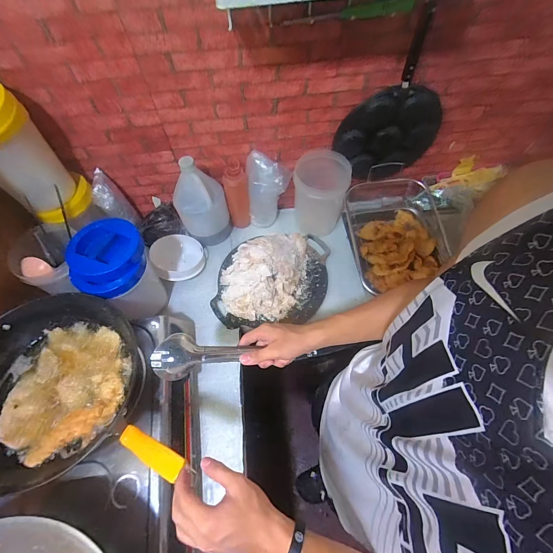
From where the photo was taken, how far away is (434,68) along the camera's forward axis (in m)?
0.648

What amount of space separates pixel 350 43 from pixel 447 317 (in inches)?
23.94

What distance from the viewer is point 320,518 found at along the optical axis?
1.161 metres

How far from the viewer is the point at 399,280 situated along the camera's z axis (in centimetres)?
80.3

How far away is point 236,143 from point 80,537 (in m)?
0.868

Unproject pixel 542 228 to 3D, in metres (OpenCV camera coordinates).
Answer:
(0.194, -0.035, 0.212)

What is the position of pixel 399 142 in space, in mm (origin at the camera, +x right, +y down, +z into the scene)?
(343, -375, 810)

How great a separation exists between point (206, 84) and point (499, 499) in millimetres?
823

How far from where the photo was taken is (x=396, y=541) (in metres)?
0.301

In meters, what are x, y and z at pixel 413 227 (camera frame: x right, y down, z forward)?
(0.414, -0.146, 0.876)

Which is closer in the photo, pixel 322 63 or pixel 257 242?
pixel 322 63

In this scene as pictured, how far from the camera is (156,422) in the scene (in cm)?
62.5

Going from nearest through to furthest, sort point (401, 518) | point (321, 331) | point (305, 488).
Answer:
point (401, 518)
point (321, 331)
point (305, 488)

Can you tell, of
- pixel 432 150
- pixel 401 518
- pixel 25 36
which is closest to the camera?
pixel 401 518

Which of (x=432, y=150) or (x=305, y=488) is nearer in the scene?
(x=432, y=150)

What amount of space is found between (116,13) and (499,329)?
78.0 cm

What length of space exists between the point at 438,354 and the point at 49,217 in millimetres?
899

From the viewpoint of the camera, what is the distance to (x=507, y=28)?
59.7 centimetres

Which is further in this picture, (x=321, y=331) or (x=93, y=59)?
(x=93, y=59)

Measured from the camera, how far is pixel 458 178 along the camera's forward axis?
92.7 centimetres

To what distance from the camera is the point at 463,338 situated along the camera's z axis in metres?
0.236

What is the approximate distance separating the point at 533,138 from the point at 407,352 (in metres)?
0.929

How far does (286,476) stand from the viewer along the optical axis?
4.010 feet
